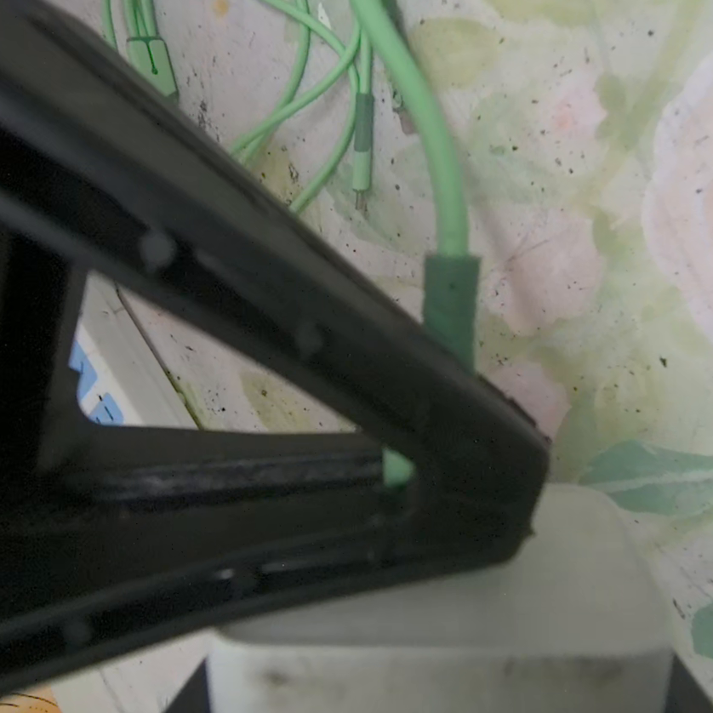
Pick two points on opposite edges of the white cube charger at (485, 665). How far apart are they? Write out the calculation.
Actual span ≈ 5.4 cm
Edge pixels: (208, 665), (670, 665)
Apparent span = 670 − 208 = 462 px
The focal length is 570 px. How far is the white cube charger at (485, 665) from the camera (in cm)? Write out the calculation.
Distance = focal length × actual span / apparent span = 570 × 5.4 / 462 = 6.7 cm
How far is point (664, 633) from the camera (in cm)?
6.9
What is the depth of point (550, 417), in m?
0.207
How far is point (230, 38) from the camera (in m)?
0.230
